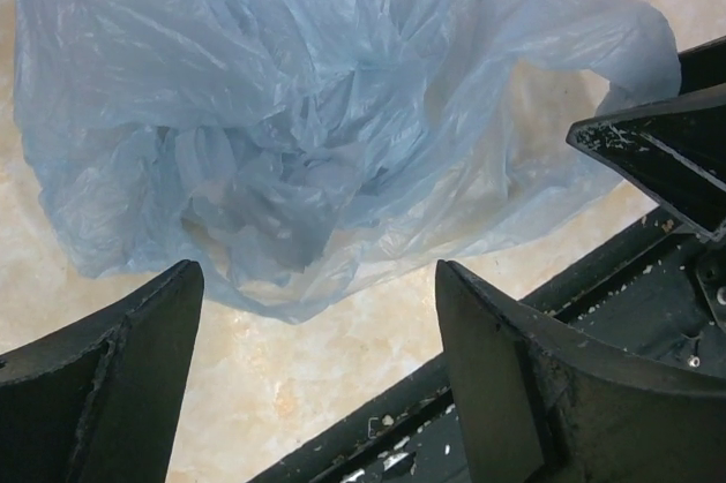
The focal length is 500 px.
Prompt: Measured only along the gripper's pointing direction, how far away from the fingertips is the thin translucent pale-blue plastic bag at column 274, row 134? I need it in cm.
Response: Approx. 10.5cm.

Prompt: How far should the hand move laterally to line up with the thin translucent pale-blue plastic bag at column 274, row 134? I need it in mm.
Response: Roughly 22mm to the left.

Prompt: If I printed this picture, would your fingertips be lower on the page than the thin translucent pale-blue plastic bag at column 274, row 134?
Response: Yes.

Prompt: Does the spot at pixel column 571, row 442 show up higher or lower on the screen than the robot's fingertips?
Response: The spot at pixel column 571, row 442 is lower in the photo.

